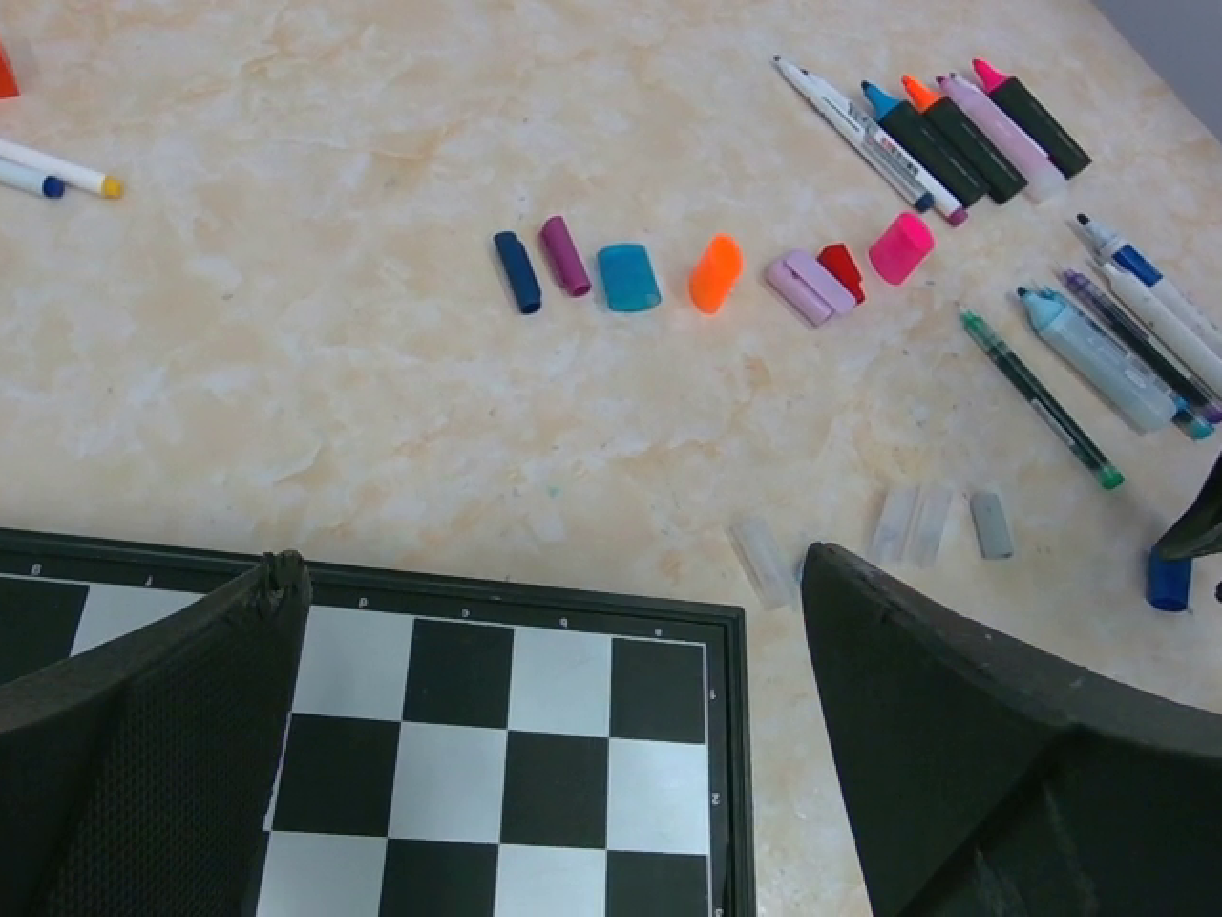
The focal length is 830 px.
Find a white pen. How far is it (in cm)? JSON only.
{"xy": [848, 123], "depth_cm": 48.2}
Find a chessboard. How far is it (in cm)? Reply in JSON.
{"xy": [516, 763], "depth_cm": 27.5}
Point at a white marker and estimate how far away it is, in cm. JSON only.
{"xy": [1146, 306], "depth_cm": 46.9}
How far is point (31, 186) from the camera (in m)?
0.36
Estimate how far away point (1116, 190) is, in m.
0.52
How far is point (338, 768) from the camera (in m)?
0.26
